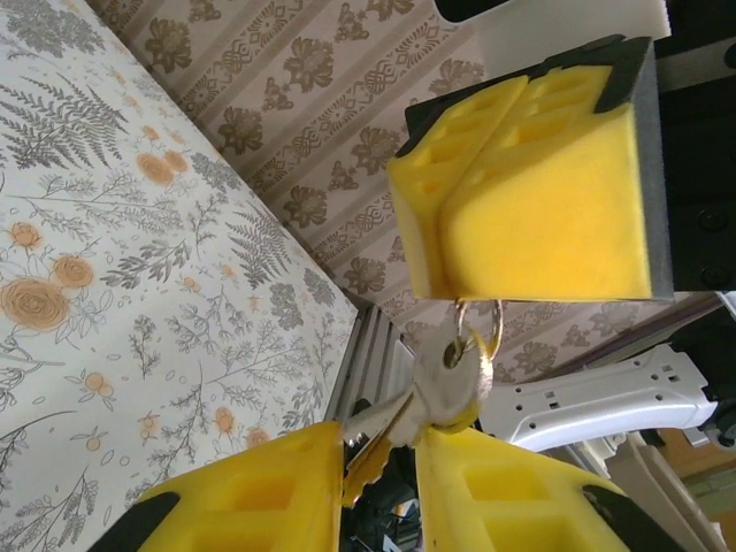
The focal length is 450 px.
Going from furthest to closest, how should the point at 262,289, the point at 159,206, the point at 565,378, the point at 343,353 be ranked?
the point at 343,353
the point at 262,289
the point at 159,206
the point at 565,378

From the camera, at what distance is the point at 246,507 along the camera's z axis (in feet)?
0.227

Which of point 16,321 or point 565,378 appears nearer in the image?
point 16,321

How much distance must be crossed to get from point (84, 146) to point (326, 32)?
1.053 feet

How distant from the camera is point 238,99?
0.616m

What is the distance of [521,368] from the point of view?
2.457ft

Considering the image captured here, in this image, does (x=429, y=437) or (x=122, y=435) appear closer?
(x=429, y=437)

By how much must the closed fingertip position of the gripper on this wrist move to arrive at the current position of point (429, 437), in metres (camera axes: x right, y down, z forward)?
(0.008, -0.006, -0.014)

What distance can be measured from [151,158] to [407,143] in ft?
1.485

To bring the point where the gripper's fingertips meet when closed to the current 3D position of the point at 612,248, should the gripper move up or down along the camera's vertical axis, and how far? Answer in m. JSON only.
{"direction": "up", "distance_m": 0.039}

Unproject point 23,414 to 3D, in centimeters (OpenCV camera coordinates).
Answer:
(-20.4, 8.1, 26.0)

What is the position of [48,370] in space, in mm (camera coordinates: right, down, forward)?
(-207, 60, 283)

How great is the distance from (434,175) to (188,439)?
0.325 metres

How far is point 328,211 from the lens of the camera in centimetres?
66.9

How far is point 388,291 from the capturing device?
2.341ft

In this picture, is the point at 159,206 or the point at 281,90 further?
the point at 281,90

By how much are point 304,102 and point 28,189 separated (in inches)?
14.14

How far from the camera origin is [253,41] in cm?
58.1

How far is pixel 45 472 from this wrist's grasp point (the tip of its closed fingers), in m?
0.258

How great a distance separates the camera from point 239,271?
494mm

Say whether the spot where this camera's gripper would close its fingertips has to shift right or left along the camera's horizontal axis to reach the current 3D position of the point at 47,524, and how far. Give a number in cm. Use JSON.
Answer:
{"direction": "left", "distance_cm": 17.8}

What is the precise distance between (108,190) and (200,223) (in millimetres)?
99

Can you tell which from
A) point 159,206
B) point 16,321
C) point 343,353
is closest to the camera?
point 16,321

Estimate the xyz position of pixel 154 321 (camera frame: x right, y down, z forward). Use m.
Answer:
(-0.180, 0.037, 0.369)

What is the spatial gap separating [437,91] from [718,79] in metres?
0.505

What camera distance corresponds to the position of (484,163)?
77mm

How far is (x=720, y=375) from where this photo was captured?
1.228 feet
